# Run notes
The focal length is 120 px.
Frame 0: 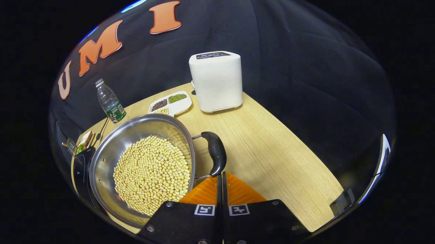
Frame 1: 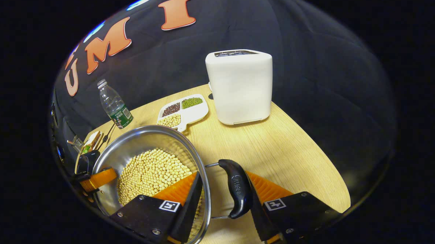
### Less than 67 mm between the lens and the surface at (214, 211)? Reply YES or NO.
NO.

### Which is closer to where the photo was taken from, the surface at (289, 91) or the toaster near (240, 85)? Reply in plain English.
Depth-wise, of the surface at (289, 91) and the toaster near (240, 85), the nearer is the toaster near (240, 85).

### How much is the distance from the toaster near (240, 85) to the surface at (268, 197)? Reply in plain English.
Going straight from the toaster near (240, 85) to the surface at (268, 197) covers 176 mm.

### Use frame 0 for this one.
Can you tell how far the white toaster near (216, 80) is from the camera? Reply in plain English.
The white toaster near (216, 80) has a depth from the camera of 234 mm.

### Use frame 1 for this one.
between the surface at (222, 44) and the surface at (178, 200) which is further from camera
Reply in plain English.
Depth comparison of the surface at (222, 44) and the surface at (178, 200): the farther is the surface at (222, 44).

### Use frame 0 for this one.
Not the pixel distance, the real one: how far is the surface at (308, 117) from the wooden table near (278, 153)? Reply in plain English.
The straight-line distance between the surface at (308, 117) and the wooden table near (278, 153) is 484 mm.

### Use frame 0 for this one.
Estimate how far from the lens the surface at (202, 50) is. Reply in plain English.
The surface at (202, 50) lies at roughly 506 mm from the camera.

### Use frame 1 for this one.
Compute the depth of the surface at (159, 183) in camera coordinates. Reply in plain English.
By my estimate, the surface at (159, 183) is 158 mm from the camera.

